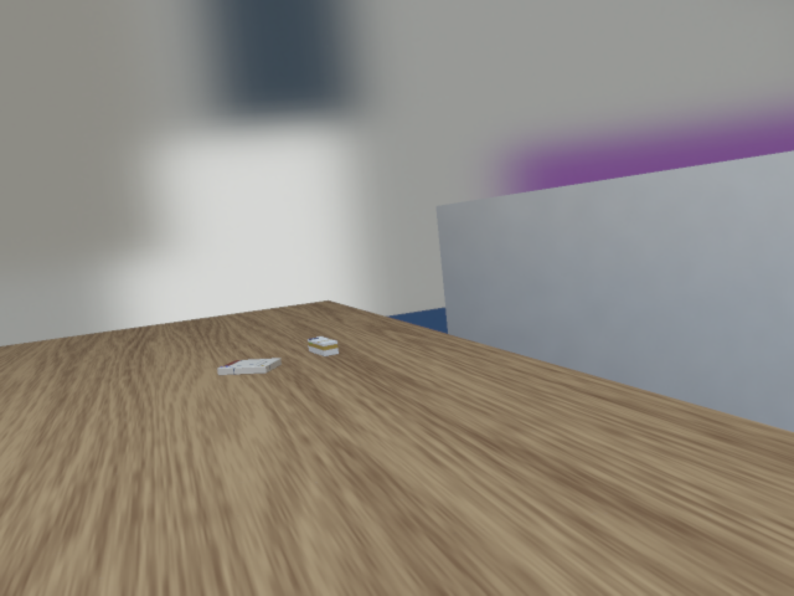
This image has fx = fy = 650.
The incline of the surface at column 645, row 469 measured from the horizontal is 0 deg.
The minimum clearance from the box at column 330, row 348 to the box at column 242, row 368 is 2.4 inches.
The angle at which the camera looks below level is 6 deg.
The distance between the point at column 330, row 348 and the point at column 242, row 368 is 5.0 inches.
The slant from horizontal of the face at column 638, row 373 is 90 deg.
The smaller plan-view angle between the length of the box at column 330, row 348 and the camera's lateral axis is 62 deg.
